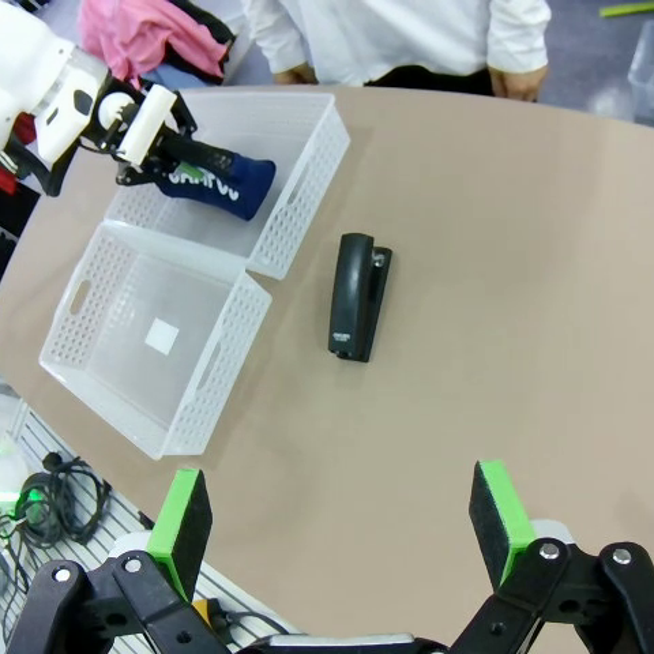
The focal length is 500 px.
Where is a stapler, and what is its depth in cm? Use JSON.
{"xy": [356, 294], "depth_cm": 44.7}
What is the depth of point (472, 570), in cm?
37.6
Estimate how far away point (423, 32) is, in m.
0.571
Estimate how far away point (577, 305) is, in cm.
40.2
